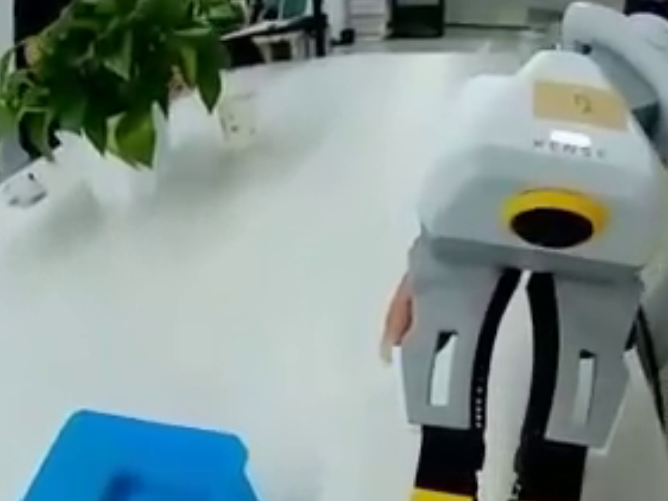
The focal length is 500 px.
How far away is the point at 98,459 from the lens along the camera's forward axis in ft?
0.87

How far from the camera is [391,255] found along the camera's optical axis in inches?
18.10

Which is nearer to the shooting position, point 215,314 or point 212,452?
point 212,452

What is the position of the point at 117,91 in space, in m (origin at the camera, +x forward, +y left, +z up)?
(0.567, 0.281, 0.198)

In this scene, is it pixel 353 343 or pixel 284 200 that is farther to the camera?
pixel 284 200

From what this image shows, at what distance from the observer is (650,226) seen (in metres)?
0.12

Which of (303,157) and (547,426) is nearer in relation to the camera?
(547,426)

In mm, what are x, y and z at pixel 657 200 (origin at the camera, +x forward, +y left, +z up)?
(111, -83, 15)

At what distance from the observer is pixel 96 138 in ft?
1.85

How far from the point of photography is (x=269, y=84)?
136.7 cm

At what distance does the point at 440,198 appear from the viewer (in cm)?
13.4

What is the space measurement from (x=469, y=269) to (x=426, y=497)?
7.9 centimetres

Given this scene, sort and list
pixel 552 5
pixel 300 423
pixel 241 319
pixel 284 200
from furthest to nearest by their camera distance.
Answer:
1. pixel 552 5
2. pixel 284 200
3. pixel 241 319
4. pixel 300 423

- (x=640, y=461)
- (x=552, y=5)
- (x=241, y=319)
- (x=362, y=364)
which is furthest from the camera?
(x=552, y=5)

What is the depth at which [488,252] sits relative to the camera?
0.16 metres

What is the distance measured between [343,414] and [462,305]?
0.16m

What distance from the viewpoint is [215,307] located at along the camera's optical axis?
426 millimetres

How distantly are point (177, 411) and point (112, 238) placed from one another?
0.34 m

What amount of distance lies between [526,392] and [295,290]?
8.47 inches

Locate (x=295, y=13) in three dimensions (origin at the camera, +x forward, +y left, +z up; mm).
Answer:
(1712, 190, 867)

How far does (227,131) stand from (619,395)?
756 mm

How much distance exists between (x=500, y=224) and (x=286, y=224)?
426 mm

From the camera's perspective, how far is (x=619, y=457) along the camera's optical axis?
0.23m
